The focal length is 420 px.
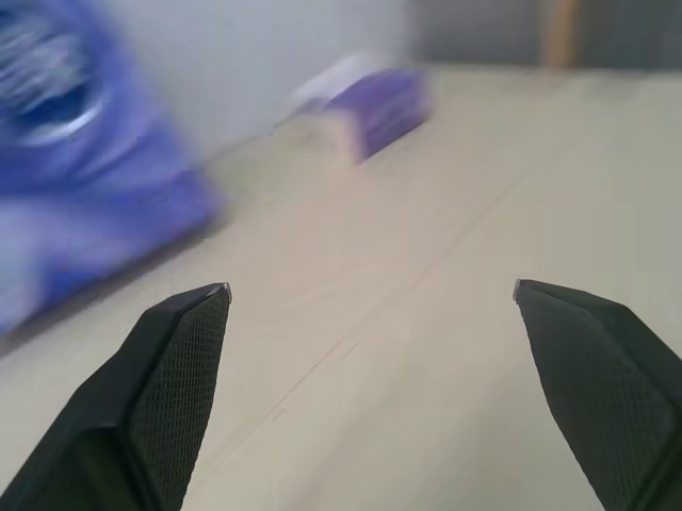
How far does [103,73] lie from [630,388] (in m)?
0.438

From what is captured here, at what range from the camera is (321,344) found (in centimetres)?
27.4

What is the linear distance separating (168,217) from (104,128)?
0.092m

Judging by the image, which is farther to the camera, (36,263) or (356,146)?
(356,146)

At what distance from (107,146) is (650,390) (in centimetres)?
39.5

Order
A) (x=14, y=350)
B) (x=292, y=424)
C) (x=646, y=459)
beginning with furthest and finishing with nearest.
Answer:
(x=14, y=350), (x=292, y=424), (x=646, y=459)

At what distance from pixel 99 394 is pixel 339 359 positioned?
0.209m

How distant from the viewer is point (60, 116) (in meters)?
0.348

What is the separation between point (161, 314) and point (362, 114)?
40.7 cm

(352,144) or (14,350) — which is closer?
(14,350)

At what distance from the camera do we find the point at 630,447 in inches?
2.54

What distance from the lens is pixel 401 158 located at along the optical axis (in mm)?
463

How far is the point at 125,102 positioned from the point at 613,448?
1.396 ft

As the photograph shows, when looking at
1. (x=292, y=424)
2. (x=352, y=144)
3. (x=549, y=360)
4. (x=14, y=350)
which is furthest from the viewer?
(x=352, y=144)

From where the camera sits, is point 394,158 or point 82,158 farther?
point 394,158

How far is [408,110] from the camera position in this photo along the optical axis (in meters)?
0.503

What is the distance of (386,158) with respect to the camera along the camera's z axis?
470 mm

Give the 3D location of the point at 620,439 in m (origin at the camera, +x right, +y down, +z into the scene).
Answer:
(0.045, 0.029, 0.066)

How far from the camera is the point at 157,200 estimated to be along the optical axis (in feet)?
1.263

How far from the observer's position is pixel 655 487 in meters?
0.060

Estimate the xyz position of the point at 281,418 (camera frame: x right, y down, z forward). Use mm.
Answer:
(-32, 90, 232)

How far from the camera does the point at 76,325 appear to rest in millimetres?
341

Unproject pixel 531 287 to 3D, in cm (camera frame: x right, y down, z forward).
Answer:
(4.4, 0.7, 9.6)
